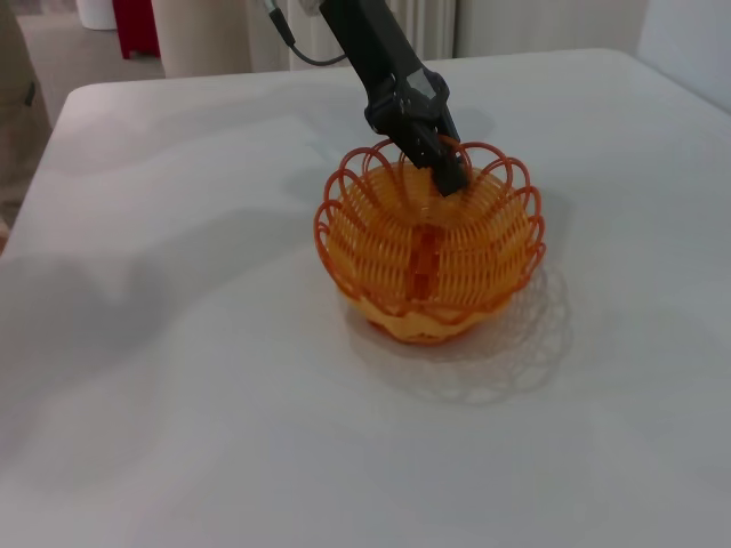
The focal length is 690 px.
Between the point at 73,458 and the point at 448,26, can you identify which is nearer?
the point at 73,458

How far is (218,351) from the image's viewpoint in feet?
1.157

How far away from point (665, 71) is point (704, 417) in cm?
49.7

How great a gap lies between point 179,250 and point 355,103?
0.885 ft

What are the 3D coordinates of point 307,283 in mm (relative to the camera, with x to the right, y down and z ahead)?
(-38, 5, 401)

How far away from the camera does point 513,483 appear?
0.285 m

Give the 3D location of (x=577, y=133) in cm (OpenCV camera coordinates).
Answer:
(16.9, -11.8, 57.7)

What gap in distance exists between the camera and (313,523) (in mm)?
269

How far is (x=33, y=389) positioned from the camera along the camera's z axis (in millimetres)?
330

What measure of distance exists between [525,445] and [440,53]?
1.440 m

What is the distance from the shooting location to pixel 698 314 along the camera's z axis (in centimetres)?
37.5

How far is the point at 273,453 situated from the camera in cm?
29.8

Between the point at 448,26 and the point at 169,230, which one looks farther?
the point at 448,26

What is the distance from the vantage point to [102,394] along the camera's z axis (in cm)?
32.8

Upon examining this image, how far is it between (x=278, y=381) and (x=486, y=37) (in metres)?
1.305

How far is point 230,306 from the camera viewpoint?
384 millimetres

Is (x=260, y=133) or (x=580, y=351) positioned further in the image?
(x=260, y=133)
